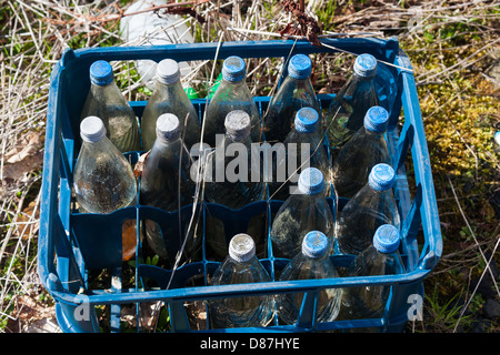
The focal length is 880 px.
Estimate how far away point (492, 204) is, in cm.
130.4
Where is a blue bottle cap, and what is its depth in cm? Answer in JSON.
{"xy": [387, 239], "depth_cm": 94.0}
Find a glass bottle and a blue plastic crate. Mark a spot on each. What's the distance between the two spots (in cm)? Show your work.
Glass bottle: at (105, 179), depth ≈ 102.1 cm
Blue plastic crate: at (85, 232), depth ≈ 103.9 cm
Difference in the image plane ≈ 6.8 cm
Depth difference = 103.9 - 102.1 = 1.8 cm
Straight-line distance = sqrt(difference in the image plane^2 + depth difference^2) = sqrt(6.8^2 + 1.8^2) = 7.0 cm
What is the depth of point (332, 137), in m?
1.138
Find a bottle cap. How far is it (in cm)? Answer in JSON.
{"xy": [241, 247], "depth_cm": 93.1}
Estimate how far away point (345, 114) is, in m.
1.118
